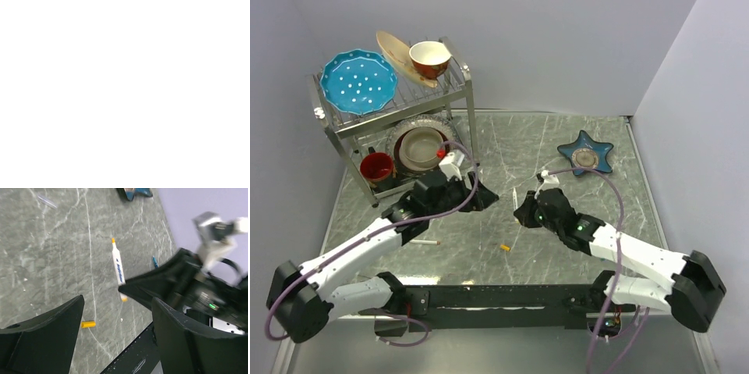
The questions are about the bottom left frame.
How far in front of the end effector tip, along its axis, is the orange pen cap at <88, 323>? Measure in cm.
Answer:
Estimated 6.1 cm.
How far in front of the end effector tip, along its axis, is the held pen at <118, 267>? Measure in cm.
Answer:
Estimated 9.1 cm.
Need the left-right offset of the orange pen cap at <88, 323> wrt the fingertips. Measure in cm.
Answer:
7.4 cm to the left to line up with the orange pen cap at <88, 323>.
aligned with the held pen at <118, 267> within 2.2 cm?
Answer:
no
